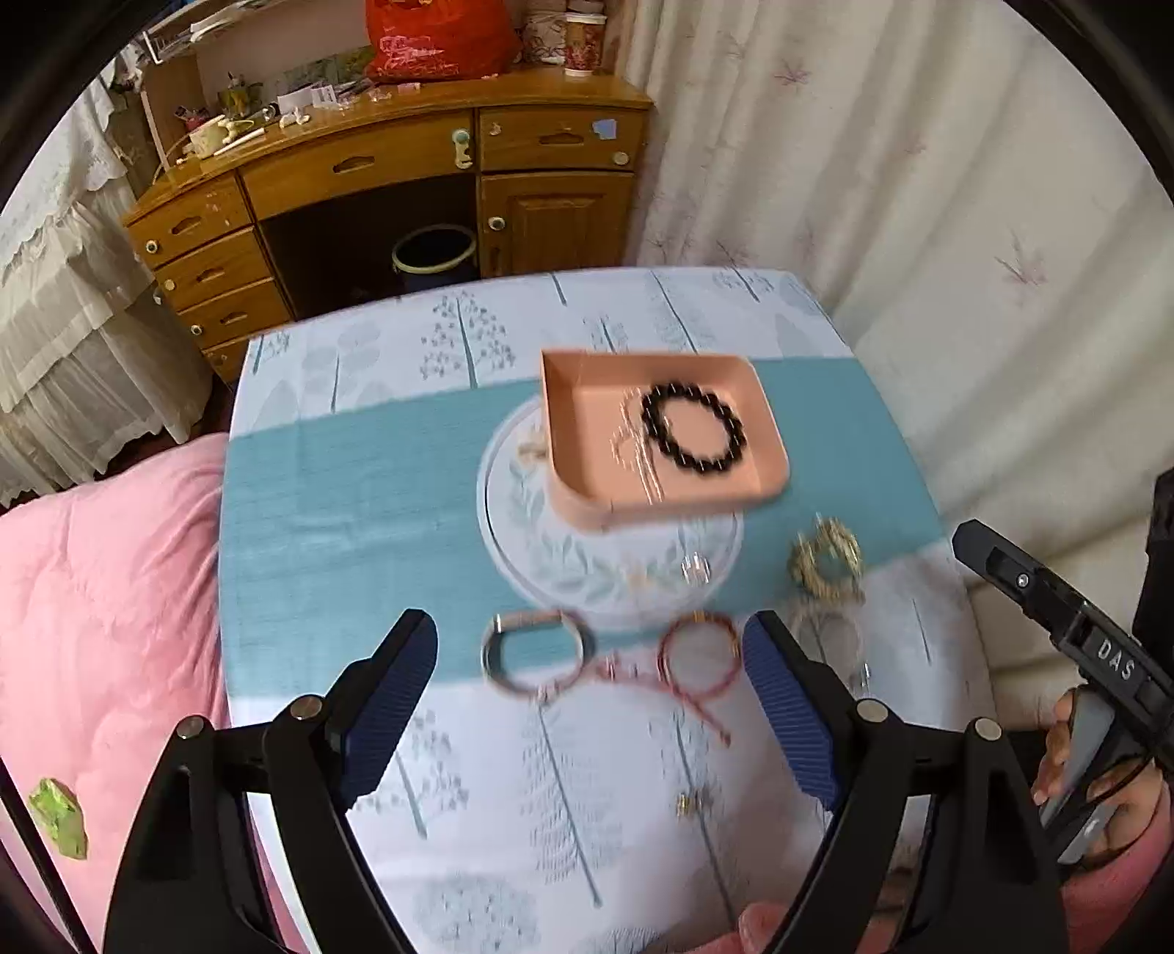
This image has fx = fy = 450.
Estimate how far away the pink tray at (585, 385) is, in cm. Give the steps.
True size ≈ 17.9 cm
Opposite edges: (548, 441), (777, 429)
Apparent size = √((777 − 548)² + (441 − 429)²) = 229 px
Distance from the camera = focal length × true size ÷ apparent size = 450 × 17.9 ÷ 229 = 35.2 cm
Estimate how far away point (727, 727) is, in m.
0.27
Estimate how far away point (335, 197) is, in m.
0.67
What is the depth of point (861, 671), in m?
0.29
